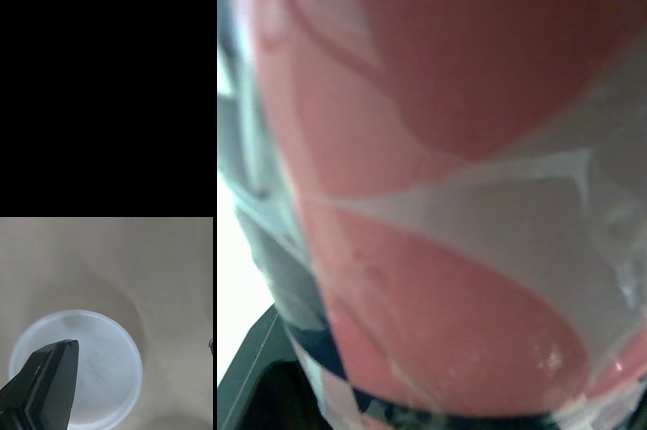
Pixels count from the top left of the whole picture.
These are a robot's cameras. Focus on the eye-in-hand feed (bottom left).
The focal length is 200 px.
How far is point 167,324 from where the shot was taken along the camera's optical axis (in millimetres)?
115

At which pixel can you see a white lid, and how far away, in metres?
(103, 374), 0.113 metres

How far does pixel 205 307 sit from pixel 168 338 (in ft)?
0.10

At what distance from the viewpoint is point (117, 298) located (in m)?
0.12

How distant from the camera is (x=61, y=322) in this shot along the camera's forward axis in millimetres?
115

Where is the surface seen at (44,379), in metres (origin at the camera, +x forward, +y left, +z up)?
(0.064, 0.020, -0.018)

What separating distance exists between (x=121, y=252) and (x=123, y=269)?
0.033ft

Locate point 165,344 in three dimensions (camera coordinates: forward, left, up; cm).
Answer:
(11.4, -3.5, -1.2)

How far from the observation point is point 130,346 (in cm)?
11.4

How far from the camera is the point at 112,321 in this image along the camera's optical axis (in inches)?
4.48

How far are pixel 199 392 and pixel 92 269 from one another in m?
0.10

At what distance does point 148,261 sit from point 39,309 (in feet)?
0.23

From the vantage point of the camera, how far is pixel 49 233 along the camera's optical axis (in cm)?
11.9

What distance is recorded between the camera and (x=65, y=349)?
0.263 feet

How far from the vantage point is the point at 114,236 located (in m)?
0.12
